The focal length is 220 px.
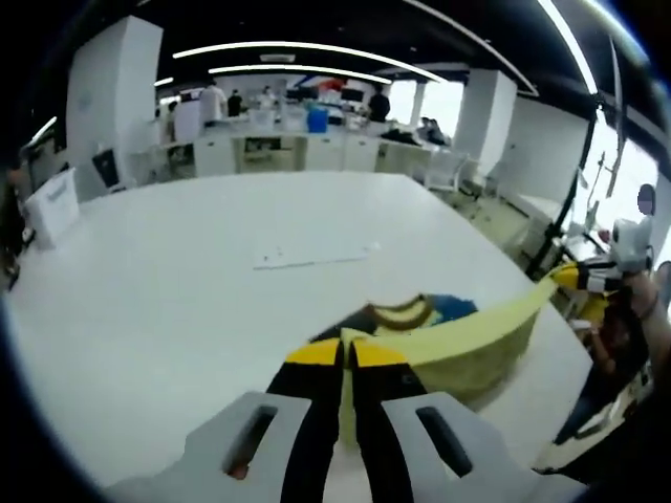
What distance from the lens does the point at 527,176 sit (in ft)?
10.348

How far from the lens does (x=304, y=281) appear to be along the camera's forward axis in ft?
1.353

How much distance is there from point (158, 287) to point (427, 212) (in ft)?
2.709

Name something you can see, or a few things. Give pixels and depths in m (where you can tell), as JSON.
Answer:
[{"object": "white table", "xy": [210, 272], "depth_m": 0.385}, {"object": "pale yellow garment", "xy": [477, 335]}, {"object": "white box", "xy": [52, 204]}]

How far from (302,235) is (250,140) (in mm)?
4077

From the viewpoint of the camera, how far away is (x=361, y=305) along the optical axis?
38.3 cm

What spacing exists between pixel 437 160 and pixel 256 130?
195.4 centimetres

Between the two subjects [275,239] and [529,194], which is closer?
[275,239]

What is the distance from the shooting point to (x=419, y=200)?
2.755 ft

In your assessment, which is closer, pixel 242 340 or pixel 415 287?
pixel 242 340

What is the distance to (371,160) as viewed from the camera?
2.382 meters

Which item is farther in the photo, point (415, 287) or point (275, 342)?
point (415, 287)

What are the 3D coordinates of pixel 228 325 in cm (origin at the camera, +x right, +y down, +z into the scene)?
(-18.4, 12.4, 30.5)

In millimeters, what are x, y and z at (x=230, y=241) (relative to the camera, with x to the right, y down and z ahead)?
(-266, -13, 474)

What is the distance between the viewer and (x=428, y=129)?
12.057 feet

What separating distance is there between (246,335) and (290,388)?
0.276 meters

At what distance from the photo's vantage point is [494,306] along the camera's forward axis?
40.8 centimetres

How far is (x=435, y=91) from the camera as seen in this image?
4.283 metres
